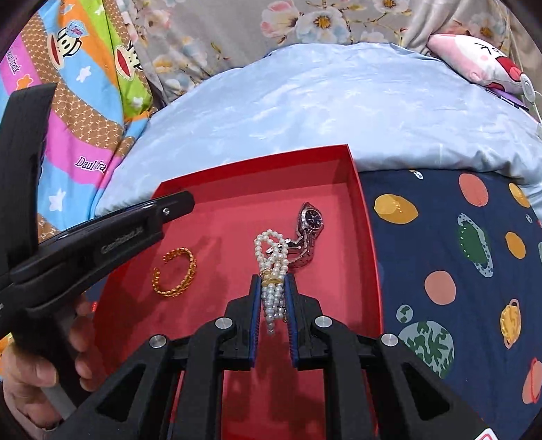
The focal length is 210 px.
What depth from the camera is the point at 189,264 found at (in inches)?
8.52

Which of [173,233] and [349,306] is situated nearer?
[349,306]

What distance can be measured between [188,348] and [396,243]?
0.17 metres

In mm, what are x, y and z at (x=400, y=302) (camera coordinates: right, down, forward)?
(96, 60, 131)

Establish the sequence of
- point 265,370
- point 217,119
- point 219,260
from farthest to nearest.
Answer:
point 217,119 > point 219,260 > point 265,370

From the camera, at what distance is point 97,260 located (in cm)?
6.4

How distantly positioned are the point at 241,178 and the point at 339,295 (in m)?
0.17

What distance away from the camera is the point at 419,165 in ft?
0.64

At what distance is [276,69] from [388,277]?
0.78 metres

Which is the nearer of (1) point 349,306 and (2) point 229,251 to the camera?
(1) point 349,306

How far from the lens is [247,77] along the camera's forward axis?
2.198 feet

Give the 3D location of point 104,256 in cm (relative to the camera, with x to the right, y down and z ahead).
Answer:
(-6.8, 1.4, 6.8)

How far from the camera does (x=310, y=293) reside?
160 mm

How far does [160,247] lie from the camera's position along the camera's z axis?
9.87 inches

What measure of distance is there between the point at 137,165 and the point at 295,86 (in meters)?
0.40

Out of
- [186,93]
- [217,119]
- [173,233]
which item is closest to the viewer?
[173,233]

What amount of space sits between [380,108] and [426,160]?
136 millimetres

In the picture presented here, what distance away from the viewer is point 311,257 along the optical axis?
18.0 cm

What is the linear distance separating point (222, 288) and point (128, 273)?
4.55 inches

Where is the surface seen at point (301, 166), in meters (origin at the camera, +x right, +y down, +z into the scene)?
(0.032, -0.057, 0.222)

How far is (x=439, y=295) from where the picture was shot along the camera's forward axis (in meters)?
0.12

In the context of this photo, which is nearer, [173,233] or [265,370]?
[265,370]

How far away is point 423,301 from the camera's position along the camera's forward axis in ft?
0.41
